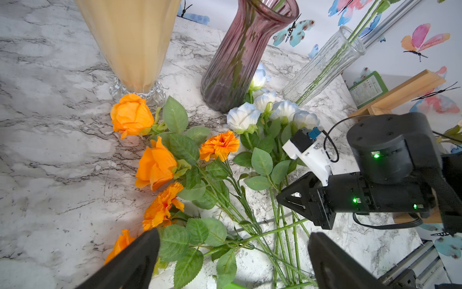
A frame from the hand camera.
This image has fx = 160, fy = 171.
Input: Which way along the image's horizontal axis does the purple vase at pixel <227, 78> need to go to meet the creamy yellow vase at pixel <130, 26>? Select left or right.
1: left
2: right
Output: 1
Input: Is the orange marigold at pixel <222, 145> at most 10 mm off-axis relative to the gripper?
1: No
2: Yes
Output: 1
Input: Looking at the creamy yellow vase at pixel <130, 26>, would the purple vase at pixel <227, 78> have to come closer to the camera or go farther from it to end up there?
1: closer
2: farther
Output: 1
